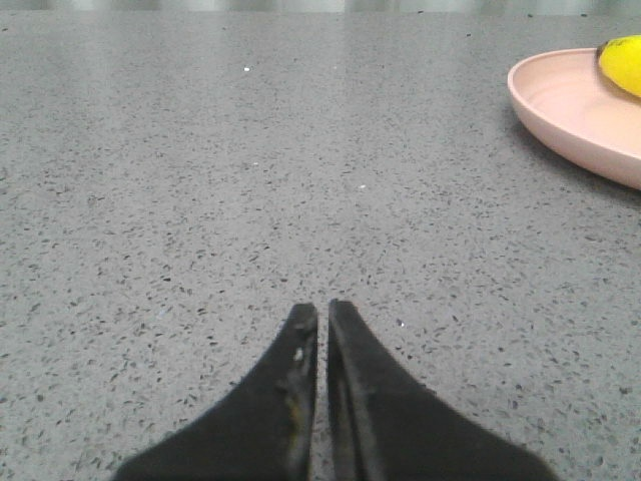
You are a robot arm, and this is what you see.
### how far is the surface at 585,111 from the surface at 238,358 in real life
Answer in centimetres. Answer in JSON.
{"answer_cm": 29.6}

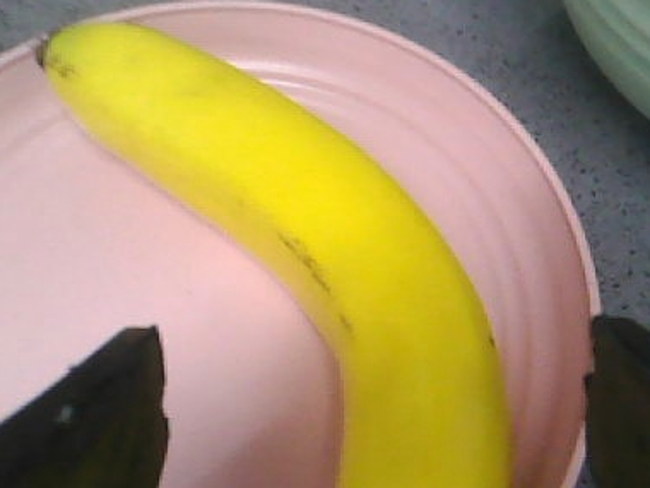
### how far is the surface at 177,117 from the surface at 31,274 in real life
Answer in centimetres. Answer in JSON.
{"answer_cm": 6.6}

